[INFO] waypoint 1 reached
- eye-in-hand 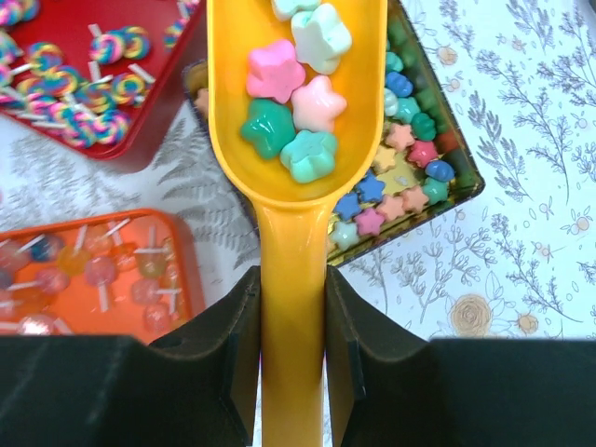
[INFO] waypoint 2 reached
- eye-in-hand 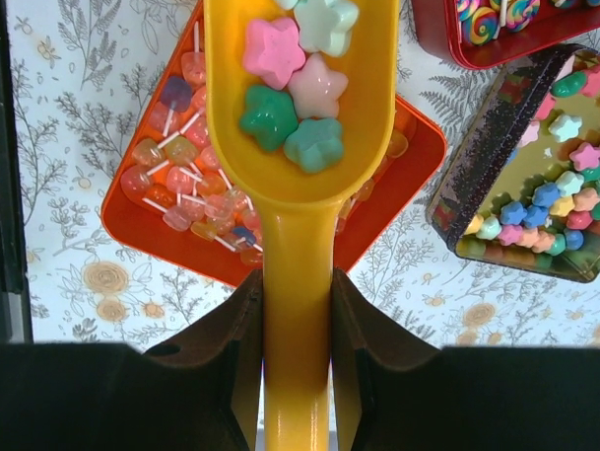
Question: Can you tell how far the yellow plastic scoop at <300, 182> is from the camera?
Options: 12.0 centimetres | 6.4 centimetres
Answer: 12.0 centimetres

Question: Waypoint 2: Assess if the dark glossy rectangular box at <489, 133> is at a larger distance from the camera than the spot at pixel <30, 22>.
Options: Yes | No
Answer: Yes

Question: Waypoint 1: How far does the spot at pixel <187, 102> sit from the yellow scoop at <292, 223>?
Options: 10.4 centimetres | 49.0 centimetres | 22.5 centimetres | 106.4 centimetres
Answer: 22.5 centimetres

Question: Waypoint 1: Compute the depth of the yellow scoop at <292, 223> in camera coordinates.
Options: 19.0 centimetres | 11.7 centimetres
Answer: 11.7 centimetres

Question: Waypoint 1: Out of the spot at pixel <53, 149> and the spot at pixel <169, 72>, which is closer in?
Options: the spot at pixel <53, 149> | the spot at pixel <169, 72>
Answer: the spot at pixel <169, 72>

